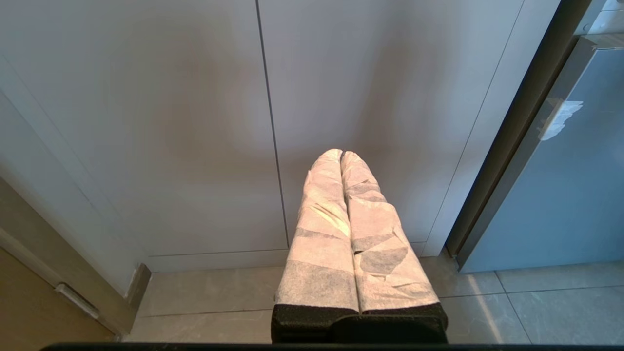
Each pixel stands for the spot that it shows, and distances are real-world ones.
The Euclidean distance from pixel (591, 165) to pixel (302, 34) measures 73.9 cm.
Pixel (55, 218) lies at roughly 71.0 cm from the camera.
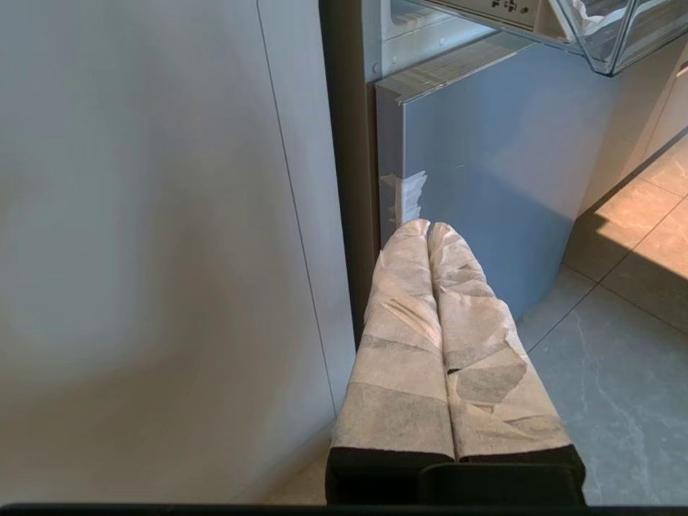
The Euclidean distance from pixel (98, 492) to pixel (249, 304) measures 30.9 cm.
Pixel (249, 304) lies at roughly 64.2 cm from the camera.
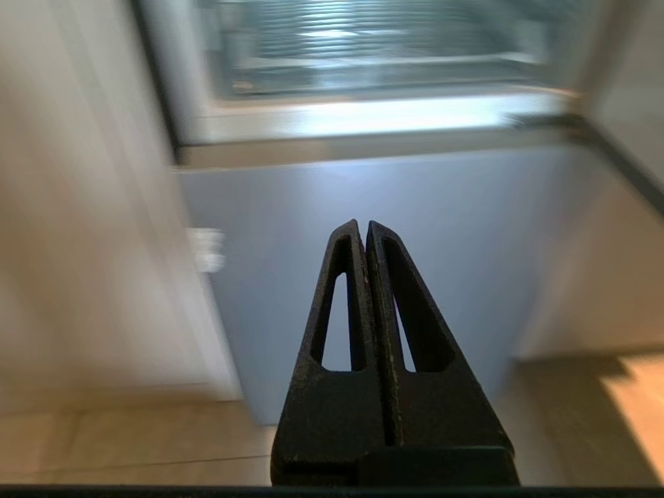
The Euclidean distance from pixel (124, 369) to pixel (328, 168) measures 78.2 cm.
Pixel (254, 207) lies at roughly 64.4 cm from the camera.
